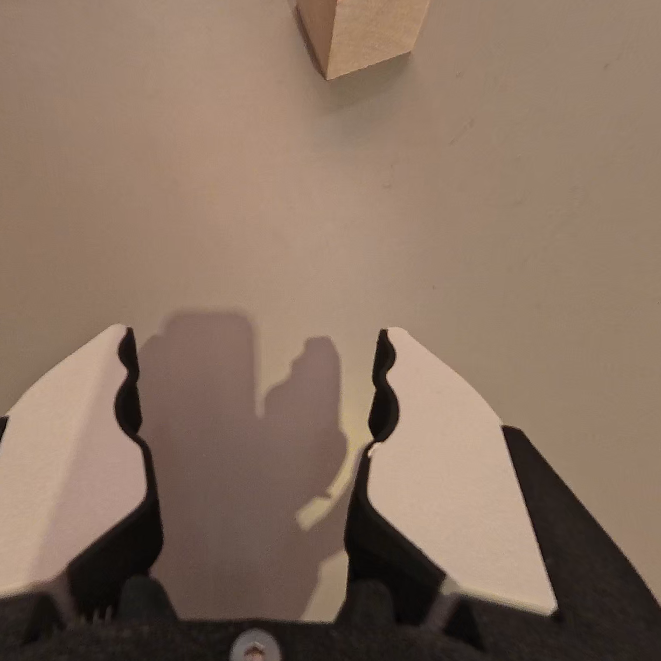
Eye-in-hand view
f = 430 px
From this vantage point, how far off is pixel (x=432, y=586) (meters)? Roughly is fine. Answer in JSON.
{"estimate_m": 0.06}
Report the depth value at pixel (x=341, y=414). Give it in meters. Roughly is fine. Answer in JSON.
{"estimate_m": 0.23}
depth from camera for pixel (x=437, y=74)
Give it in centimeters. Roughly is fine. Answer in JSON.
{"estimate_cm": 26}
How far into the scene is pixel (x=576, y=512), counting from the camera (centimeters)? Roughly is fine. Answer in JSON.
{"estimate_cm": 8}
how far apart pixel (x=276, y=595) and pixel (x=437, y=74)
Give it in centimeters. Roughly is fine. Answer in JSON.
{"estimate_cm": 29}
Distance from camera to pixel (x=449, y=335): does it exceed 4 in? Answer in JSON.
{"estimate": true}
